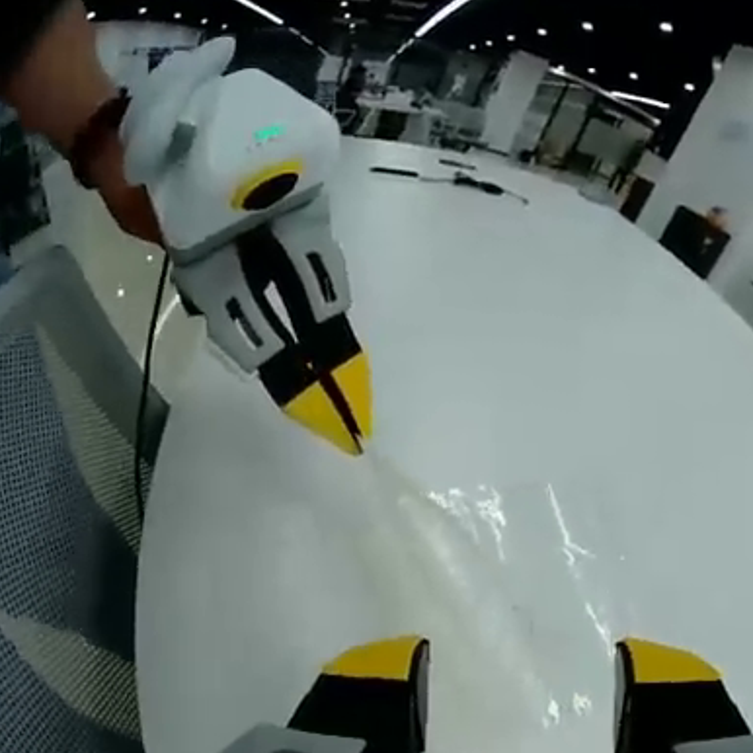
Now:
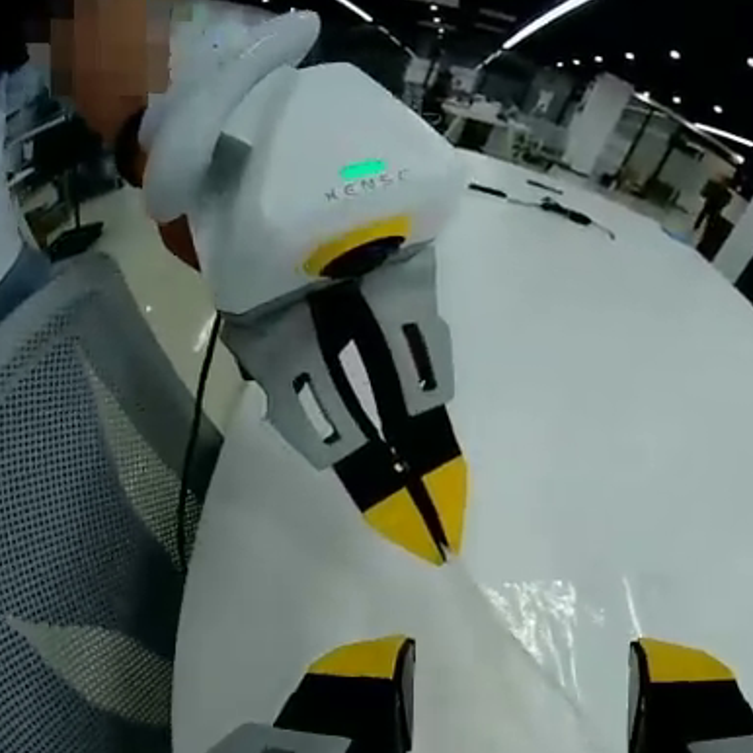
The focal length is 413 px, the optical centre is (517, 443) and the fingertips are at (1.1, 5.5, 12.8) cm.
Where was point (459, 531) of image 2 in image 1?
[368, 419]
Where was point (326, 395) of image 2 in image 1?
[250, 312]
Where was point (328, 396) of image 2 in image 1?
[252, 313]
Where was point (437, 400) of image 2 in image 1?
[338, 309]
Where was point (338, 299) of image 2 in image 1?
[256, 241]
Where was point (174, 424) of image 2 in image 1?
[126, 398]
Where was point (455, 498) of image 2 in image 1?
[361, 390]
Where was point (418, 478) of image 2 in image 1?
[328, 374]
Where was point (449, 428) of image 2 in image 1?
[350, 331]
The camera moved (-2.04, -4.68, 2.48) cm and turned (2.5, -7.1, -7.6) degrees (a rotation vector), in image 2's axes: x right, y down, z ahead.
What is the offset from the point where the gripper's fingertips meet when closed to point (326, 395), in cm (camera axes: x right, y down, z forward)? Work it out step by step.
Same point in image 1: (250, 312)
Lens distortion: too large to triangulate
Depth by eye ≈ 14.0 cm
Right of the camera ≈ -7.0 cm
Down from the camera ≈ -1.8 cm
From the fingertips = (right, down, depth) - fingertips = (-7.0, -1.8, 14.0) - (1.1, 5.5, 12.8) = (-8.1, -7.3, 1.2) cm
If I closed now, would that point be between the fingertips? no
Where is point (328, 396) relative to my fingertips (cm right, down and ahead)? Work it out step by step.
Same point in image 1: (252, 313)
Lens distortion: too large to triangulate
Depth by eye ≈ 14.0 cm
Right of the camera ≈ -6.9 cm
Down from the camera ≈ -1.7 cm
From the fingertips = (right, down, depth) - fingertips = (-6.9, -1.7, 14.0) - (1.1, 5.5, 12.8) = (-8.0, -7.2, 1.2) cm
If I closed now, would that point be between the fingertips? no
